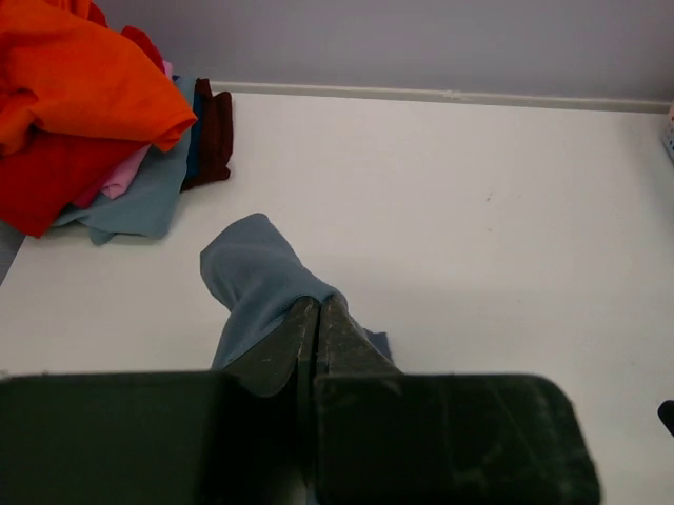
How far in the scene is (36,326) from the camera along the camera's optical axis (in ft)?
1.669

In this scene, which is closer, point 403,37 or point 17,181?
point 17,181

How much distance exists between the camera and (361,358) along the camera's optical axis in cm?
8.7

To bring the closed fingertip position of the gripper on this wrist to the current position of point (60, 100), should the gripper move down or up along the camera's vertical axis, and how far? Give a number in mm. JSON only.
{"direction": "up", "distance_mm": 182}

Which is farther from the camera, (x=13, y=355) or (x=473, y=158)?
(x=473, y=158)

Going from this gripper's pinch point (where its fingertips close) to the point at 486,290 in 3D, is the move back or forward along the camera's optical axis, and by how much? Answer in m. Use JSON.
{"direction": "forward", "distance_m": 0.369}

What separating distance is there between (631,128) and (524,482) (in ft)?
2.594

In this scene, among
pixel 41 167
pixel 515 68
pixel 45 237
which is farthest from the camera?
pixel 515 68

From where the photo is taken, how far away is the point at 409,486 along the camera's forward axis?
1.13 inches

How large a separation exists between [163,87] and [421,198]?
1.175ft

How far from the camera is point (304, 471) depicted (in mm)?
76

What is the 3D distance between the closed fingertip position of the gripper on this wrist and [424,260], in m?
0.408

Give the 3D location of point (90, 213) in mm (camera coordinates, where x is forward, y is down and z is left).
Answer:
(526, -58, 322)

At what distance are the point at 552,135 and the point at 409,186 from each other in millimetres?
253

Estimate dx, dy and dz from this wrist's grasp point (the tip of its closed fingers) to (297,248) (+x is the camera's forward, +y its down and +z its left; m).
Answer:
(0.402, -0.029, 0.051)

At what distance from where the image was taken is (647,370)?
0.469m

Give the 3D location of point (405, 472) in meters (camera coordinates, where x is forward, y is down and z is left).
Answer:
(0.029, 0.015, -0.005)

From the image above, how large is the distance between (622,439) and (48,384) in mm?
549

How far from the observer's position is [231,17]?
2.016 feet

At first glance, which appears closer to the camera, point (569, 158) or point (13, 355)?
point (13, 355)

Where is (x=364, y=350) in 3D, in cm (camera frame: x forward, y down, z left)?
(9.2, 2.1, -0.6)

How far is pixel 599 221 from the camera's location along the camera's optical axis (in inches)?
22.18

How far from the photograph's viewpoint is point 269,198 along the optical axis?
23.28 inches

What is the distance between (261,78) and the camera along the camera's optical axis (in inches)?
27.91

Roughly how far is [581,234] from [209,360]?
0.510 meters

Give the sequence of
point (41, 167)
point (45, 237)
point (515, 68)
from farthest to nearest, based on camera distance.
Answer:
point (515, 68) → point (45, 237) → point (41, 167)

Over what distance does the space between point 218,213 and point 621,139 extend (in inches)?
24.55
